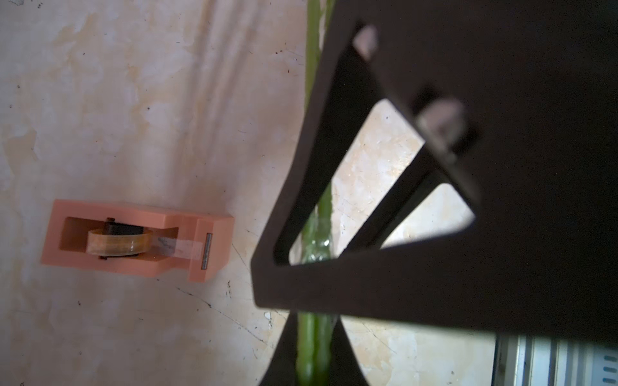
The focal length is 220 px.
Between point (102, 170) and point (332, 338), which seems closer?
point (332, 338)

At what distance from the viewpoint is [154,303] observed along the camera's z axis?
0.674 ft

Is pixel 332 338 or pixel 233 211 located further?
pixel 233 211

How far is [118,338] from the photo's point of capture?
20.1cm

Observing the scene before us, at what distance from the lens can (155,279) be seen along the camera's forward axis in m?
0.21

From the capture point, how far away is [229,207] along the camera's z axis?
0.22 metres

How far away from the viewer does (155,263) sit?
0.16 meters

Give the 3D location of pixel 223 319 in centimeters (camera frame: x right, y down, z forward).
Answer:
(-8.7, 11.7, 21.0)

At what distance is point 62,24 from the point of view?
0.21 metres

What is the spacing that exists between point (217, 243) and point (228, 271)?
2.07 inches

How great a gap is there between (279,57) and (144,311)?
272 millimetres

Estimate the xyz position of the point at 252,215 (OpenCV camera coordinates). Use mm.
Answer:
(-61, 24, 219)

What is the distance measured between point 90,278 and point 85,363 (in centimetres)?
7.0

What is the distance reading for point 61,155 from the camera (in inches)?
8.13

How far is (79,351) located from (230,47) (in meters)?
0.31

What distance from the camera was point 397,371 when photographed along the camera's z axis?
22.0cm

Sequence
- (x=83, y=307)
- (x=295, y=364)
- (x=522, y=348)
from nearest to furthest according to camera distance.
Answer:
1. (x=295, y=364)
2. (x=83, y=307)
3. (x=522, y=348)
